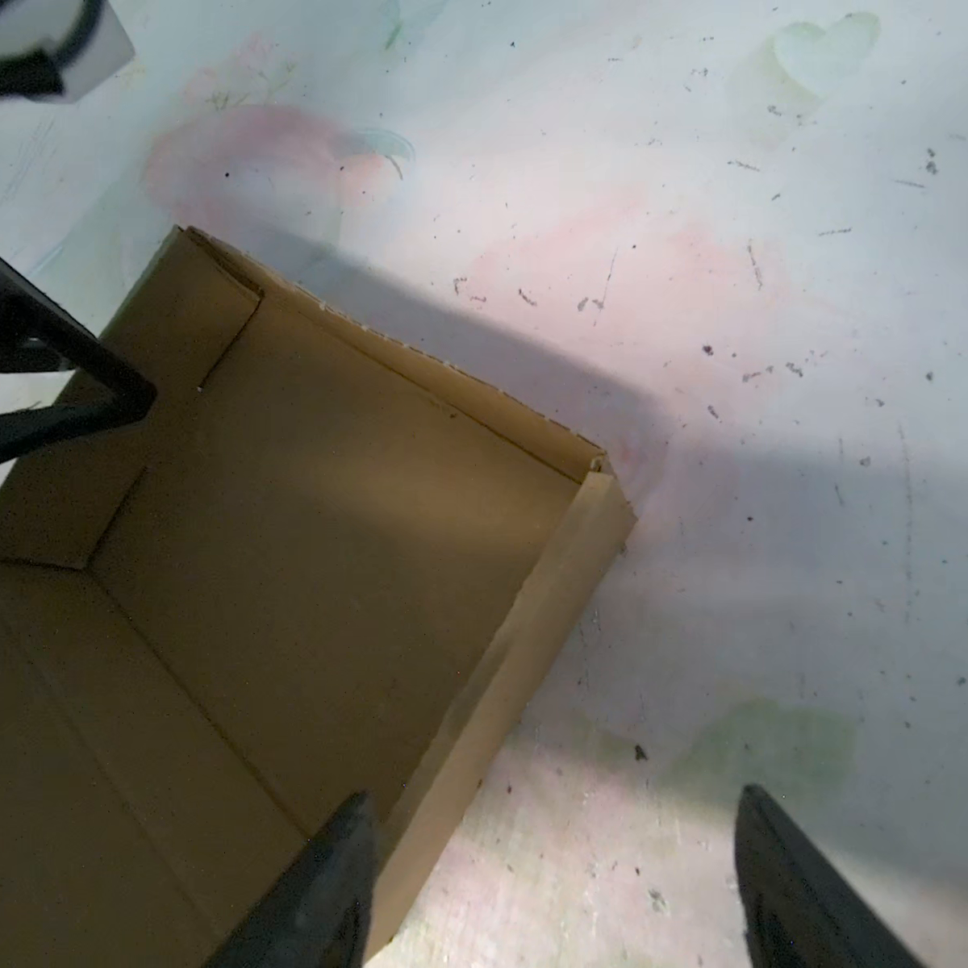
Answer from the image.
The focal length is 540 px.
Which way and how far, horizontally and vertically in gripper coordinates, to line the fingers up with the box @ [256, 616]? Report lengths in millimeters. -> 107 left, 39 down
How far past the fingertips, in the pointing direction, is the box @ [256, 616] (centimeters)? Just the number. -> 10.5
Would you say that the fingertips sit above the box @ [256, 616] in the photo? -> no
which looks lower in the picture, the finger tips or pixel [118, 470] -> the finger tips
